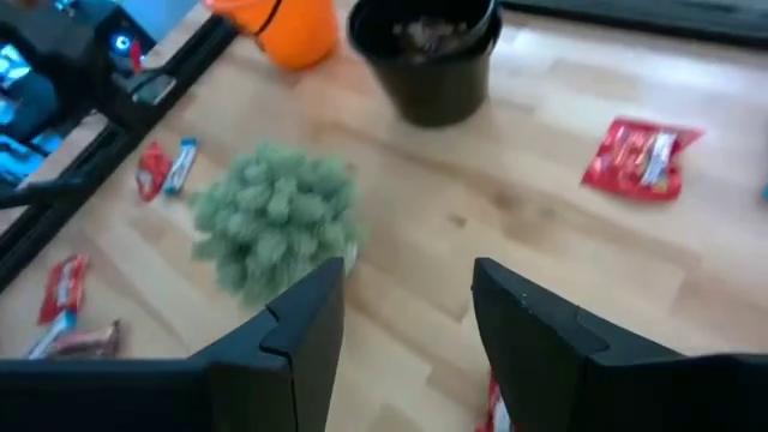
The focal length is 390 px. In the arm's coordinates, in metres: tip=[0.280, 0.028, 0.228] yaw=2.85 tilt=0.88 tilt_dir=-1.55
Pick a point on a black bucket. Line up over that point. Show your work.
Black bucket: pixel (436, 88)
Going straight down, the gripper lands at: (499, 363)
Error right in the image ≈ -0.021 m
Error up in the image ≈ 0.237 m
Image right, in the arm's axes = (cos(yaw), sin(yaw)) = (cos(2.85), sin(2.85)) = (-0.958, 0.287)
Image up, in the arm's axes = (-sin(yaw), cos(yaw)) = (-0.287, -0.958)
Move = error right × image right + error up × image up = -0.021 × (-0.958, 0.287) + 0.237 × (-0.287, -0.958) = (-0.048, -0.233) m
Goal = tip + move = (0.280, 0.028) + (-0.048, -0.233) = (0.232, -0.205) m
Length of the move = √((-0.048)² + (-0.233)²) = 0.238 m
Lined up already (within 0.02 m)? 0.238 ≥ 0.02, so no
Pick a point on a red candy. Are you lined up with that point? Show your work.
Red candy: pixel (633, 169)
Going straight down, the gripper lands at: (499, 363)
Error right in the image ≈ 0.133 m
Error up in the image ≈ 0.153 m
Image right, in the arm's axes = (cos(yaw), sin(yaw)) = (cos(2.85), sin(2.85)) = (-0.958, 0.287)
Image up, in the arm's axes = (-sin(yaw), cos(yaw)) = (-0.287, -0.958)
Move = error right × image right + error up × image up = 0.133 × (-0.958, 0.287) + 0.153 × (-0.287, -0.958) = (-0.171, -0.108) m
Goal = tip + move = (0.280, 0.028) + (-0.171, -0.108) = (0.109, -0.080) m
Length of the move = √((-0.171)² + (-0.108)²) = 0.202 m
Lined up (within 0.02 m)? 0.202 ≥ 0.02, so no
